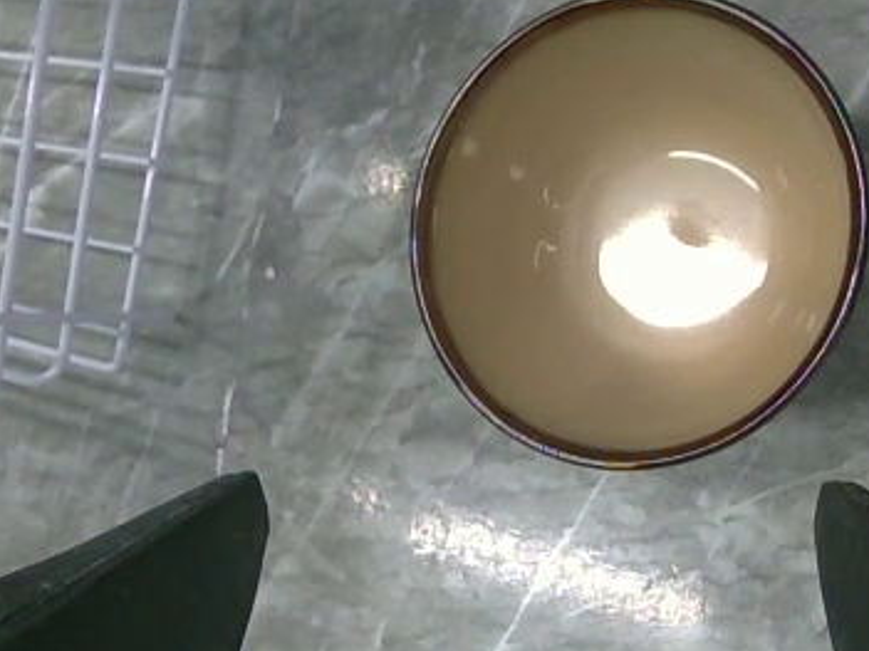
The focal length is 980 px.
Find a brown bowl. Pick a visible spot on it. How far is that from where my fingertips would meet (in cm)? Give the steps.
Where the fingertips would meet: at (533, 502), depth ~ 14.9 cm
Brown bowl: at (639, 211), depth ~ 27.5 cm
Ahead = object depth - fingertip depth = 27.5 - 14.9 = 12.6 cm
Right of the fingertips ~ 2.5 cm
Down from the fingertips ~ -6.6 cm
Total distance = sqrt(ahead**2 + right**2 + down**2) = sqrt(12.6**2 + 2.5**2 + (-6.6)**2) = 14.4 cm
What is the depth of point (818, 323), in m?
0.217
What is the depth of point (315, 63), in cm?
33.1
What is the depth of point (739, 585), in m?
0.277
